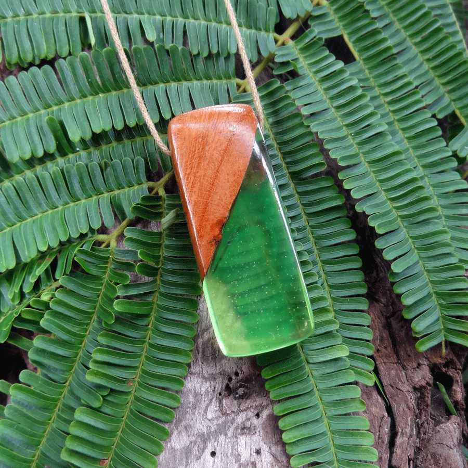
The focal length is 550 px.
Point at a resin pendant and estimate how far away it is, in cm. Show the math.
Pixel: (238, 231)
Endpoints: (205, 108), (270, 349)
Size in the image = sqrt((270 - 205)^2 + (349 - 108)^2) = 250 px
Actual size ≈ 5.0 cm
Distance from the camera = focal length * actual size / size in the image = 550 * 5.0 / 250 = 11.0 cm
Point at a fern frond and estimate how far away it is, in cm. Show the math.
Pixel: (317, 221)
Endpoints: (270, 82), (372, 384)
Size in the image = sqrt((372 - 270)^2 + (384 - 82)^2) = 319 px
Actual size ≈ 6.7 cm
Distance from the camera = focal length * actual size / size in the image = 550 * 6.7 / 319 = 11.6 cm
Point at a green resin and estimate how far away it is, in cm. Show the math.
Pixel: (257, 273)
Endpoints: (252, 156), (259, 353)
Size in the image = sqrt((259 - 252)^2 + (353 - 156)^2) = 197 px
Actual size ≈ 3.9 cm
Distance from the camera = focal length * actual size / size in the image = 550 * 3.9 / 197 = 10.9 cm
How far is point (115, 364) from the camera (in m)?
0.11
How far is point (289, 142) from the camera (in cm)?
11.8
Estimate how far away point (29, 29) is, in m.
0.12
